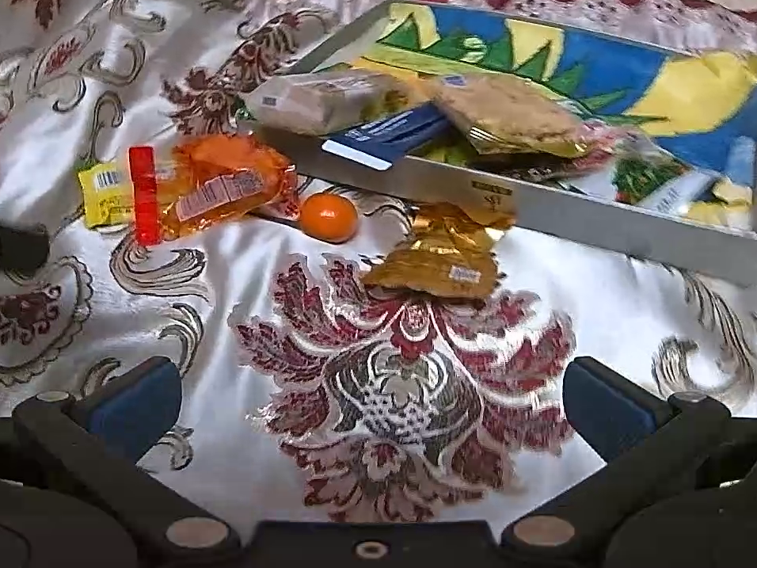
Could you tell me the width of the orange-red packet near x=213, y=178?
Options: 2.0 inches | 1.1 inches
2.0 inches
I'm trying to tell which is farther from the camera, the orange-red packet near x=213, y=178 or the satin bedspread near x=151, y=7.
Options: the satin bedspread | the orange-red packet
the satin bedspread
